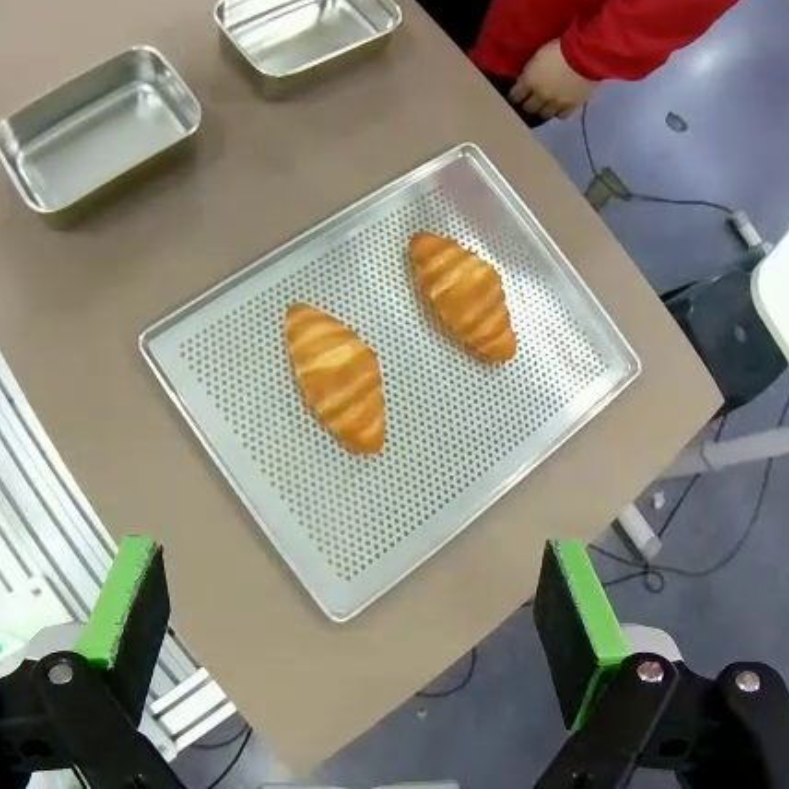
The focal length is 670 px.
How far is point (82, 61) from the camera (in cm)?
63.5
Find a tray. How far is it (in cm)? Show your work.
Location: (502, 430)
Opposite edges: (296, 236), (493, 501)
Span in the image = sqrt((493 - 296)^2 + (501 - 236)^2) = 330 px
Real span ≈ 31.0 cm
Depth = focal length * real span / span in the image = 670 * 31.0 / 330 = 62.9 cm
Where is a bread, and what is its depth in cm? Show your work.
Location: (334, 376)
Opposite edges: (318, 308), (361, 452)
Span in the image = sqrt((361 - 318)^2 + (452 - 308)^2) = 150 px
Real span ≈ 13.1 cm
Depth = focal length * real span / span in the image = 670 * 13.1 / 150 = 58.5 cm
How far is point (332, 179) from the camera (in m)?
0.654
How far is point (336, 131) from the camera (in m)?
0.669
